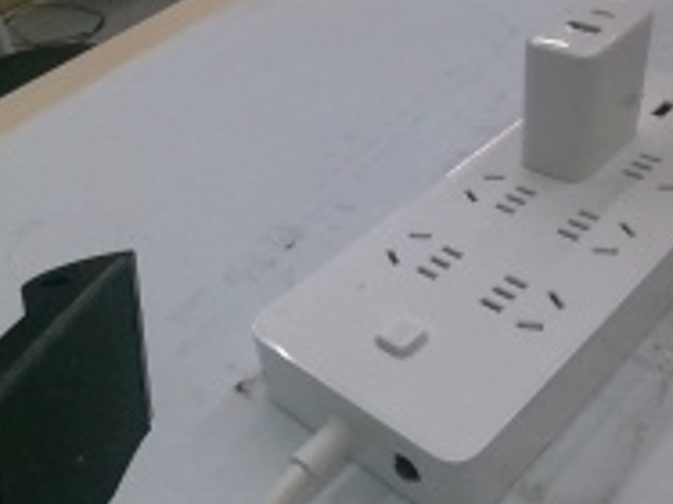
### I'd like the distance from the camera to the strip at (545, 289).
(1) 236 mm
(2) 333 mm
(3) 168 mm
1

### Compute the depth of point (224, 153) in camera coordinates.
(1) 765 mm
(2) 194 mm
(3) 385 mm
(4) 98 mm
3

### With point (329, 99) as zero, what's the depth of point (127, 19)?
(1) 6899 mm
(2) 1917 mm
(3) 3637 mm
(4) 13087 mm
2

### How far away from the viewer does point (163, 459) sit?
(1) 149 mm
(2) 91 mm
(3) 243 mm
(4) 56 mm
3

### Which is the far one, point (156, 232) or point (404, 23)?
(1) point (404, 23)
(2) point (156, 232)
1

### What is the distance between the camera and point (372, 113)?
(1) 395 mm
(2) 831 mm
1

